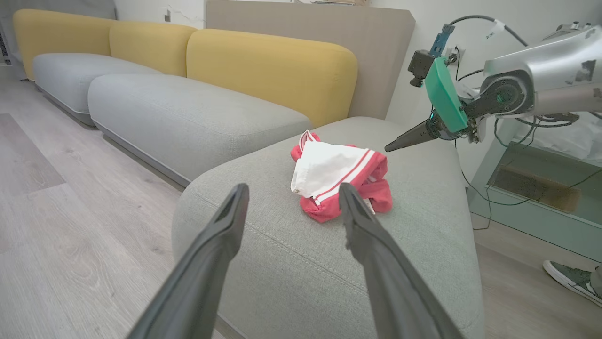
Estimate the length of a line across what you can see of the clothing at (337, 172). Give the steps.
True size ~ 17.3 cm
Opposite edges: (291, 179), (386, 166)
Size in pixels = sqrt((386 - 291)**2 + (179 - 166)**2) = 96 px
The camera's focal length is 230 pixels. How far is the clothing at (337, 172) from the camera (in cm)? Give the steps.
Distance from the camera = focal length * true size / size in pixels = 230 * 17.3 / 96 = 41.4 cm
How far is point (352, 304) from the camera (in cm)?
30.0
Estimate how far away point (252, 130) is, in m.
0.791
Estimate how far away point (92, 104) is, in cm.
121.1
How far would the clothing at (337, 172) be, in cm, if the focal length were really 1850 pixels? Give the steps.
Distance from the camera = focal length * true size / size in pixels = 1850 * 17.3 / 96 = 333.4 cm
